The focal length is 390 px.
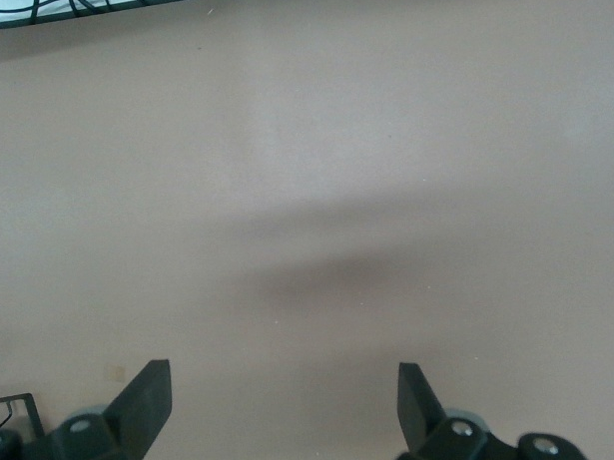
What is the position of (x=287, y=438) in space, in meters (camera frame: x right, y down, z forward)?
(-0.028, 0.291, 0.535)

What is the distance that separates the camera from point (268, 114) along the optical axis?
18.80 inches

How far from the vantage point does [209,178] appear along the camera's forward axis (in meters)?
0.491

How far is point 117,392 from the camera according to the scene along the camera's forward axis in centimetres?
53.5

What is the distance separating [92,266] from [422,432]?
509 millimetres

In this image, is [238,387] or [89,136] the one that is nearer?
[89,136]

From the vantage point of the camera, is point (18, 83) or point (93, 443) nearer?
point (93, 443)

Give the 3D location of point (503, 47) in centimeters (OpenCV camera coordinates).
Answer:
(23.7, -22.0, 45.7)

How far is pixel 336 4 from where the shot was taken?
0.457 meters

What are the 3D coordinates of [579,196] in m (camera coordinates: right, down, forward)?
(0.344, -0.043, 0.477)

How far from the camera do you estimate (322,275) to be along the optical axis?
503 mm

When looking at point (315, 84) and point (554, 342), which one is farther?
point (554, 342)

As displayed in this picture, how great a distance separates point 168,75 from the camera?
0.475 meters

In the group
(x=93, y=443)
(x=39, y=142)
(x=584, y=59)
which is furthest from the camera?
(x=39, y=142)

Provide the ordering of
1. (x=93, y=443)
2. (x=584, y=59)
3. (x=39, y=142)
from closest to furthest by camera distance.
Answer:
(x=93, y=443) < (x=584, y=59) < (x=39, y=142)

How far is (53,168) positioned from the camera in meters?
0.496

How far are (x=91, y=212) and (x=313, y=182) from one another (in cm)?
29.1

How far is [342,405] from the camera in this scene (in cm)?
52.5

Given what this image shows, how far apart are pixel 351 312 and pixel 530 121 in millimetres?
328

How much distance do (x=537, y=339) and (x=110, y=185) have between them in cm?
59.4

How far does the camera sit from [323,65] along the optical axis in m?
0.467

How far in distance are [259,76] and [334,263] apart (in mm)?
252

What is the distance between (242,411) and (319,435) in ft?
0.371
